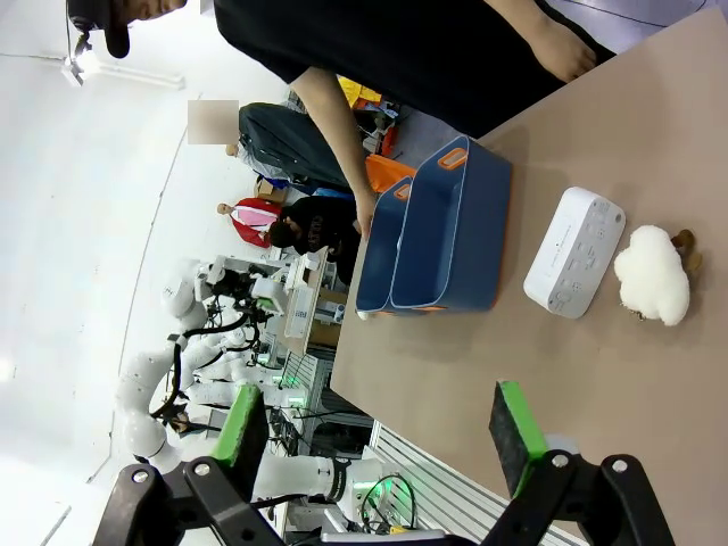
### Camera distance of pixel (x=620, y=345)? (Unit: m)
About 0.37 meters

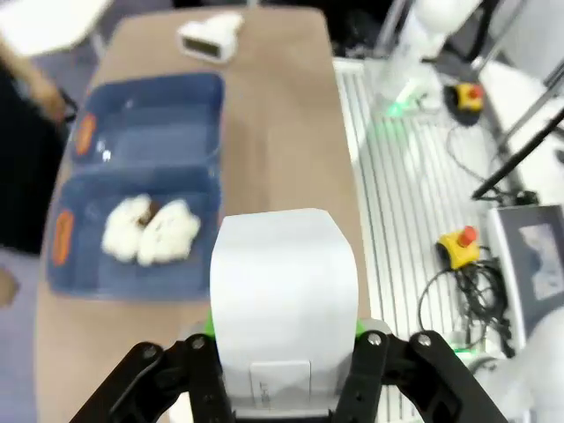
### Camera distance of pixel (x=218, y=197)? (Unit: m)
About 0.46 meters

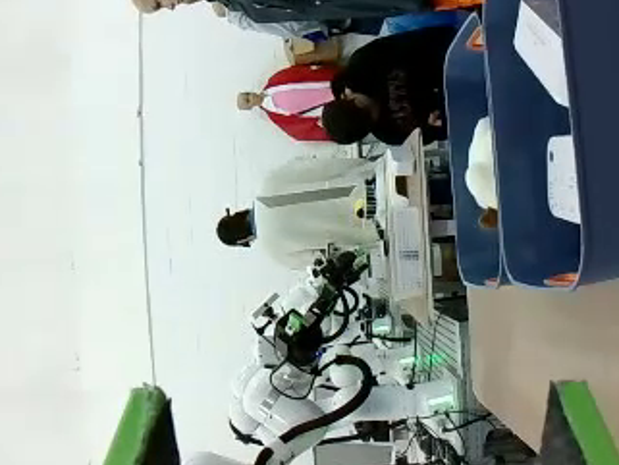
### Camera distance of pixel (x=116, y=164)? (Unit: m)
About 5.26 meters

